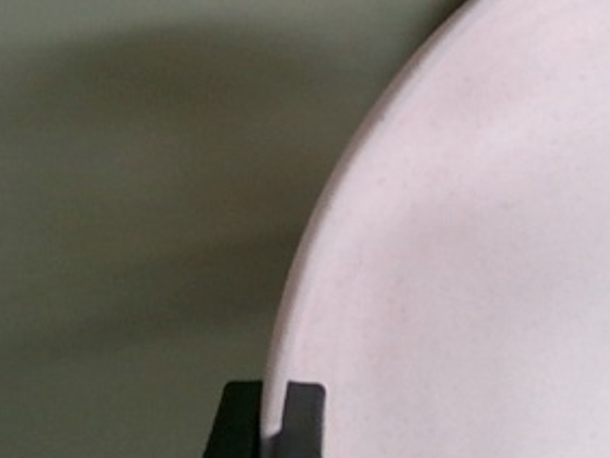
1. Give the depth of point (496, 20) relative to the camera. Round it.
roughly 21 cm
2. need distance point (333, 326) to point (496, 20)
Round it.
roughly 9 cm
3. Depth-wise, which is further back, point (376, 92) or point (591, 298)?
point (376, 92)
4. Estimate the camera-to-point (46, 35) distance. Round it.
roughly 25 cm
